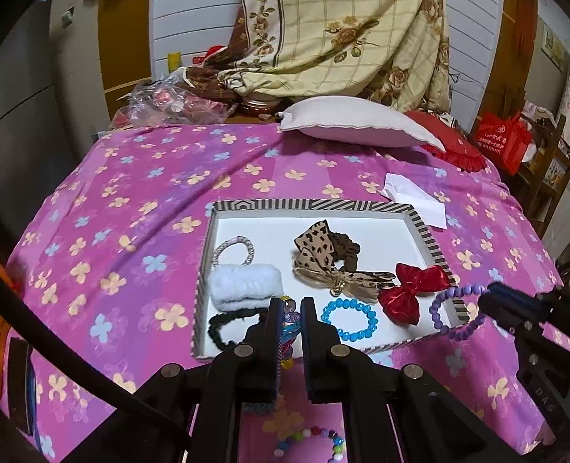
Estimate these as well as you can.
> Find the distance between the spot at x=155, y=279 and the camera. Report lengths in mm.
283 mm.
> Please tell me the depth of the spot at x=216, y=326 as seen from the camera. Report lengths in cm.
23.1 cm.
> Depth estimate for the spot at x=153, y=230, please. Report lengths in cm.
33.0 cm.
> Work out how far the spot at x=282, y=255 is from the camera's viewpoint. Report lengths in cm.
32.2 cm.
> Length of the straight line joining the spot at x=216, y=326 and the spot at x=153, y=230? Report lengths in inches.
7.7 in.
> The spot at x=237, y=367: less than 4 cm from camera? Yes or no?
No.
